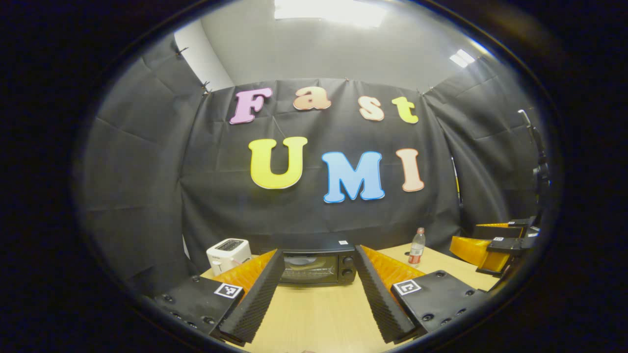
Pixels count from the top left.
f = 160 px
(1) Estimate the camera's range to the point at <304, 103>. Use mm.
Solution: approx. 986 mm
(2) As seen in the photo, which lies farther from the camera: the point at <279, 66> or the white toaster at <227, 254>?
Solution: the point at <279, 66>
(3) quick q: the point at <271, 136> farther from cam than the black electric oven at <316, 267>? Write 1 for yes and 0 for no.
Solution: 1
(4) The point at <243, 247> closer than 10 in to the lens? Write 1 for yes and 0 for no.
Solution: 0
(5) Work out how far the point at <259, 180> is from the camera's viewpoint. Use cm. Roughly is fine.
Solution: approx. 86 cm
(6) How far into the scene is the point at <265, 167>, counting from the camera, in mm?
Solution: approx. 877 mm
